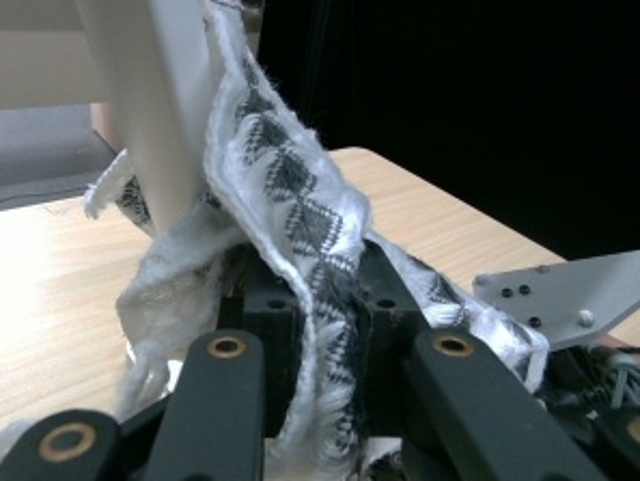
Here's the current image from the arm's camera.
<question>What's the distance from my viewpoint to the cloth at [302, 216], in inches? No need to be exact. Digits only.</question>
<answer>4</answer>
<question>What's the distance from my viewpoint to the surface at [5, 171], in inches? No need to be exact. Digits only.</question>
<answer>68</answer>
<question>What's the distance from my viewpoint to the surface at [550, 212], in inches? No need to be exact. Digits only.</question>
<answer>47</answer>
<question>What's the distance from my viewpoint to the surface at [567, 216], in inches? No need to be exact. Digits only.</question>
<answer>46</answer>
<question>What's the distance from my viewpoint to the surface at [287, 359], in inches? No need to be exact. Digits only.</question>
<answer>3</answer>
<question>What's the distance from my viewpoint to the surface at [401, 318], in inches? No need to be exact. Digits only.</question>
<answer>3</answer>
